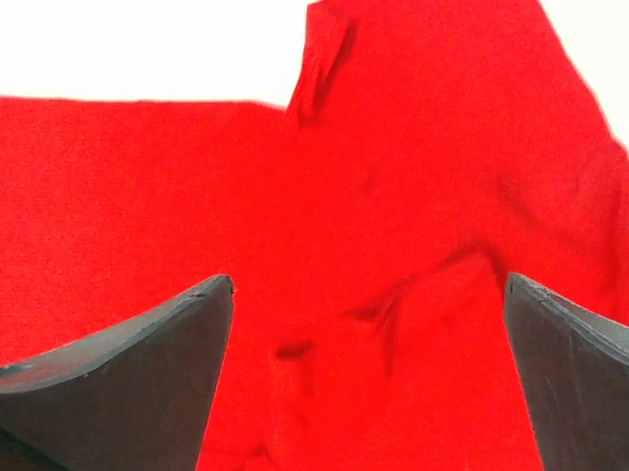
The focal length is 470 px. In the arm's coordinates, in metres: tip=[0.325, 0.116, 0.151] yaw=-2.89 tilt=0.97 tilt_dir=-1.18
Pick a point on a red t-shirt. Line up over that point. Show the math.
Red t-shirt: pixel (433, 166)
Going straight down, the gripper lands at: (416, 275)
Error right in the image: about 0.011 m
Error up in the image: about 0.067 m
Image right, in the arm's axes = (cos(yaw), sin(yaw)) = (cos(-2.89), sin(-2.89)) = (-0.969, -0.249)
Image up, in the arm's axes = (-sin(yaw), cos(yaw)) = (0.249, -0.969)
Move = error right * image right + error up * image up = 0.011 * (-0.969, -0.249) + 0.067 * (0.249, -0.969) = (0.006, -0.068) m
Target = tip + move = (0.325, 0.116) + (0.006, -0.068) = (0.331, 0.048) m
Distance to move = sqrt(0.006^2 + (-0.068)^2) = 0.068 m
Already lined up (within 0.02 m)? 0.068 >= 0.02, so no
